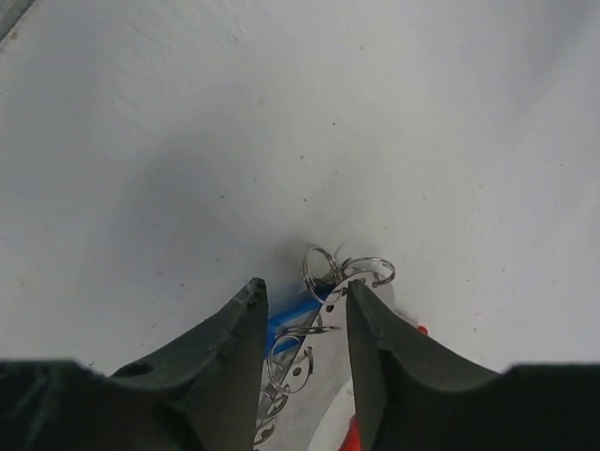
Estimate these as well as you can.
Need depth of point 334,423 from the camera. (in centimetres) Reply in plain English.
Point 334,423 has a depth from the camera of 21.4 centimetres.
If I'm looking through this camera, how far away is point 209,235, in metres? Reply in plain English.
From the lens, point 209,235 is about 0.154 metres away.
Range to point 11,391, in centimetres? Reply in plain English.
Point 11,391 has a depth from the camera of 3.3 centimetres.
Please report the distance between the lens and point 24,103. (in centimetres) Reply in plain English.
Looking through the camera, point 24,103 is about 11.7 centimetres away.
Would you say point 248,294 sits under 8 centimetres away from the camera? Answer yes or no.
no
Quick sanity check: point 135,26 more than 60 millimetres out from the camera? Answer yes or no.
yes
